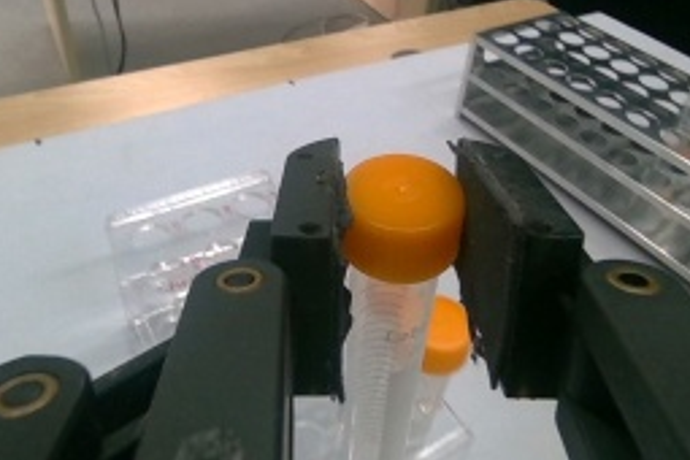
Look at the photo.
With pixel x increasing to the right, is the metal rack at (572, 96)'s x-coordinate minus the image centre's x positive or negative? positive
Would the metal rack at (572, 96) appear on the right or left if this photo were shown unmirrored? right
